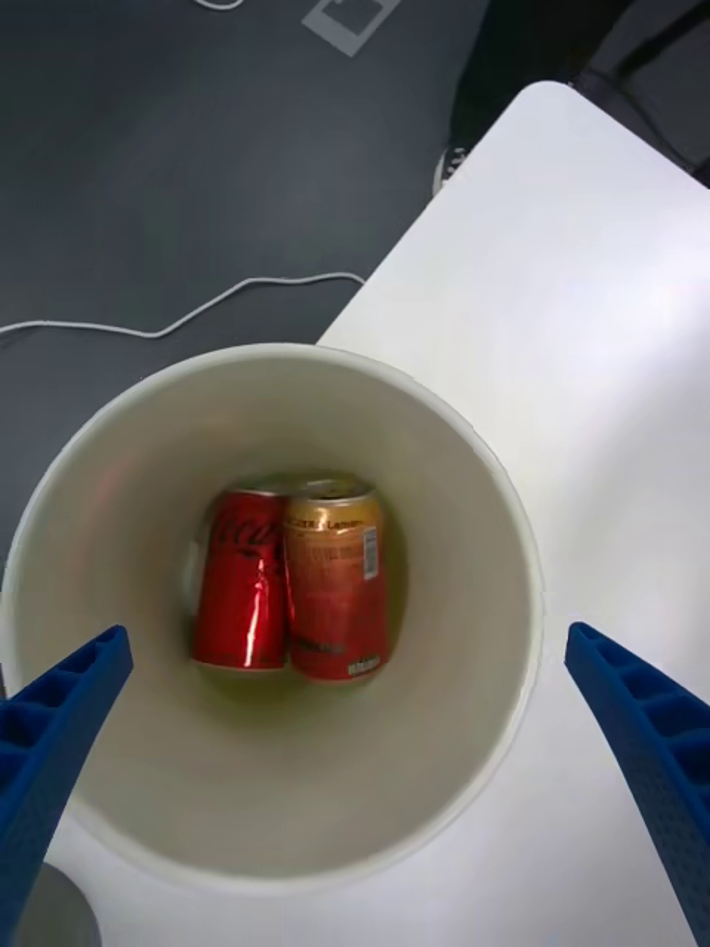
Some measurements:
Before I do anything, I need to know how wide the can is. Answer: 6.3 centimeters
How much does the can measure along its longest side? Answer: 12.1 centimeters
